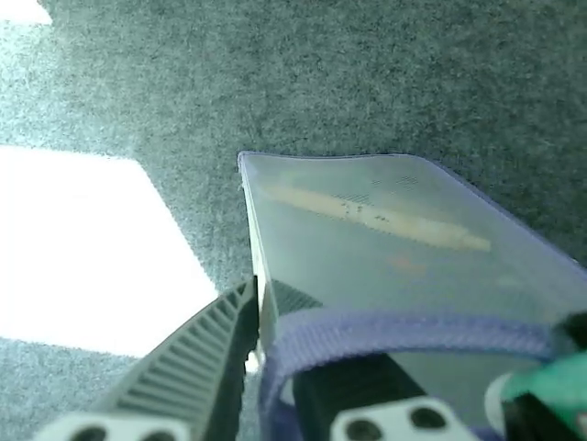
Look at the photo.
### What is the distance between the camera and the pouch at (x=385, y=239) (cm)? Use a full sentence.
Along the camera's viewing axis, the pouch at (x=385, y=239) is 23.2 cm out.

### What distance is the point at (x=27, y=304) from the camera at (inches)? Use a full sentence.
The point at (x=27, y=304) appears at a camera distance of 11.2 in.

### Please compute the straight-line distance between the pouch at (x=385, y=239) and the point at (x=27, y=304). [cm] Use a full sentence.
Going straight from the pouch at (x=385, y=239) to the point at (x=27, y=304) covers 24.4 cm.

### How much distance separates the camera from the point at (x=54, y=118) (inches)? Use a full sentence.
The z-distance from the camera to the point at (x=54, y=118) is 11.8 in.

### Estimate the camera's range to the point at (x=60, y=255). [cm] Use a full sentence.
In camera coordinates, the point at (x=60, y=255) has a depth of 28.8 cm.

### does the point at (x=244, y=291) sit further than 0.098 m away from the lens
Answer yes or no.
Yes

